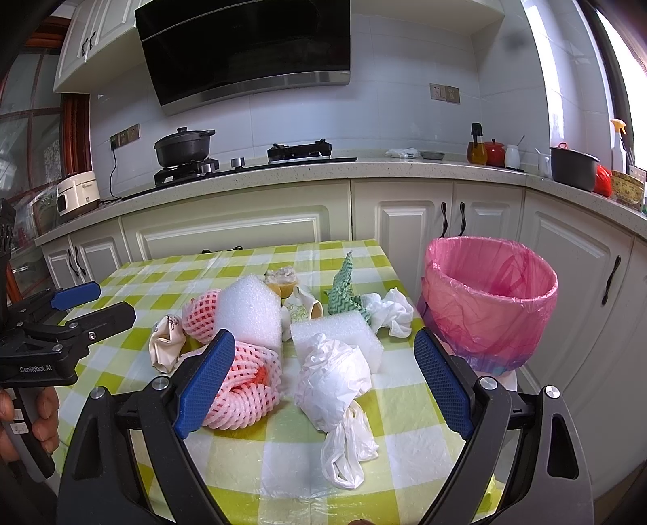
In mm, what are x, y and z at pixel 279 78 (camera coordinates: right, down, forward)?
(-200, -825, 843)

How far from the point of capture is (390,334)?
0.296 meters

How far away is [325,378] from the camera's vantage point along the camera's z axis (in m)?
0.197

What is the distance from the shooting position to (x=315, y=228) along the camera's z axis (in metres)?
0.661

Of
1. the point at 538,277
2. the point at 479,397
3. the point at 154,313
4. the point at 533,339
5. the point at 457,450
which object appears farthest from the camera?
the point at 154,313

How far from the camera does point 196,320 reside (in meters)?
0.280

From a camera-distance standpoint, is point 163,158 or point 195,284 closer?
point 195,284

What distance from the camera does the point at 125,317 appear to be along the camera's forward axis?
0.396ft

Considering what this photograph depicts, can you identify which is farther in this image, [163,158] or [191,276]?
[163,158]

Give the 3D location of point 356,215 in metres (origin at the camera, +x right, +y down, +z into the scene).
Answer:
(0.082, -0.138, 0.647)

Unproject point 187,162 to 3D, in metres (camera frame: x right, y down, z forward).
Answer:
(-0.516, -0.392, 0.775)

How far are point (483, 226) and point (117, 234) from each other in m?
1.211

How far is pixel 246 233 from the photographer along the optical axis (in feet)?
2.155

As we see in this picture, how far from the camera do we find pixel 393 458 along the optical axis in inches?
6.54

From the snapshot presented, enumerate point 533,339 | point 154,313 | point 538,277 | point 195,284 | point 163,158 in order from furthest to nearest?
1. point 163,158
2. point 195,284
3. point 154,313
4. point 538,277
5. point 533,339

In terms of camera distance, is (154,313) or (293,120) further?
(293,120)

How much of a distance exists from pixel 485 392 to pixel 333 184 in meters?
0.600

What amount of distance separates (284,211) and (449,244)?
0.413 meters

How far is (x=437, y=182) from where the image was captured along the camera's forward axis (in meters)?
0.605

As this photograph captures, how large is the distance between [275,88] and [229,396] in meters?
1.170

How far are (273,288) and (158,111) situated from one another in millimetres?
1310

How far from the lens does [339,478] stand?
0.148m

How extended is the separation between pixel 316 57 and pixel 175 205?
0.817 m
